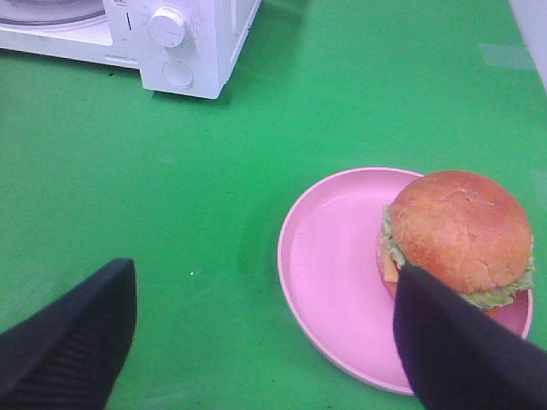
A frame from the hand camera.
Relative to the gripper, the burger located at (458,239) is on the right.
Measured sideways from the fingers, the position of the pink plate located at (343,275) is 6.6 cm right.
The pink plate located at (343,275) has a depth from the camera of 38.3 cm.
Looking down the gripper's axis, the fingertips are behind the burger located at (458,239) by 15.4 cm.
